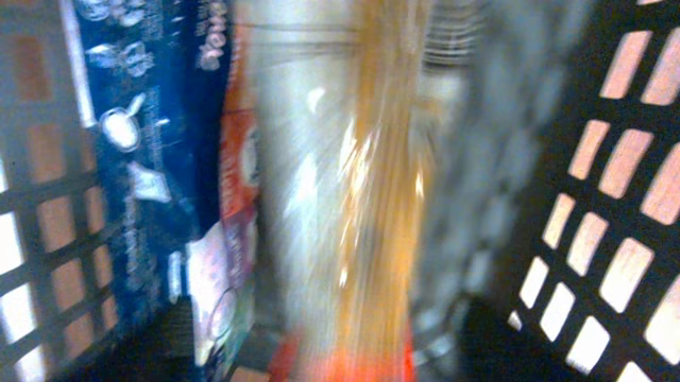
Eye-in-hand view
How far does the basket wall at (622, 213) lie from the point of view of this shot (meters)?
0.135 meters
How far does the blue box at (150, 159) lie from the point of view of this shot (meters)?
0.139 meters
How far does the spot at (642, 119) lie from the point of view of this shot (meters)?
0.134 meters
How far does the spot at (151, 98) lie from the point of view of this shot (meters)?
0.129 meters
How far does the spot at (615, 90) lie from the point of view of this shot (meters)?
0.148 meters
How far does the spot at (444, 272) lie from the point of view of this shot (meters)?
0.219 meters
